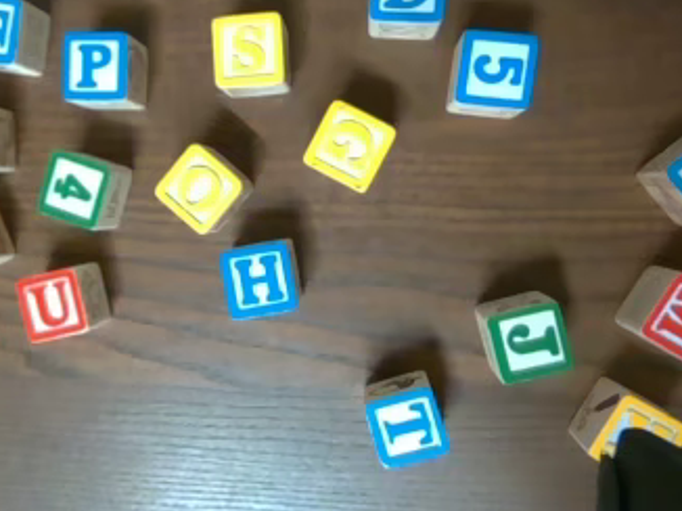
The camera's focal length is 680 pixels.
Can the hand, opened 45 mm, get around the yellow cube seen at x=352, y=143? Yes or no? Yes.
